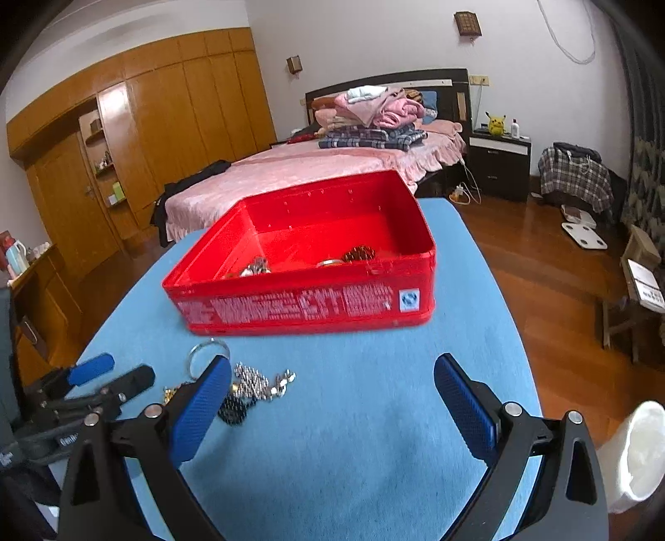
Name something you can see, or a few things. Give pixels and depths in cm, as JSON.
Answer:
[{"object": "blue table", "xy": [374, 416], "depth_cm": 14.9}, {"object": "red box", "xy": [308, 300], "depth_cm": 19.1}]

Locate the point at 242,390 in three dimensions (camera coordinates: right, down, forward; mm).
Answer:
(-68, 81, 173)

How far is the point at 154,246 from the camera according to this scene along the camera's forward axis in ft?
7.495

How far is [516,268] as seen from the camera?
0.943m

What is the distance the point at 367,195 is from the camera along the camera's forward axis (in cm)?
35.8

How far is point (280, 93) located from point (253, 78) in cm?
53.1

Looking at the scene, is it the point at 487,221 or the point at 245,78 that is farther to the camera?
the point at 245,78

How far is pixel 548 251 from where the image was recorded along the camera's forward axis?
97.5cm

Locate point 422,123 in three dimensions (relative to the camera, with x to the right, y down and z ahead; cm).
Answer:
(72.1, -127.9, 165.3)

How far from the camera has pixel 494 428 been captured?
0.056 metres

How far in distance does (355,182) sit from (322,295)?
0.226 m

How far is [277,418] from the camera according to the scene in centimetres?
15.9

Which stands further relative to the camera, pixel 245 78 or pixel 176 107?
pixel 245 78

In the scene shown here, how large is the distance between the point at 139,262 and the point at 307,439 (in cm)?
272.7

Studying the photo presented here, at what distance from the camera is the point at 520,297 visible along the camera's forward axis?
32.00 inches

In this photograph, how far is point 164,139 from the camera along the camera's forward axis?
7.213 feet

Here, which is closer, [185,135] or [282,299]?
[282,299]

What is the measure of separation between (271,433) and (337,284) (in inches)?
4.54
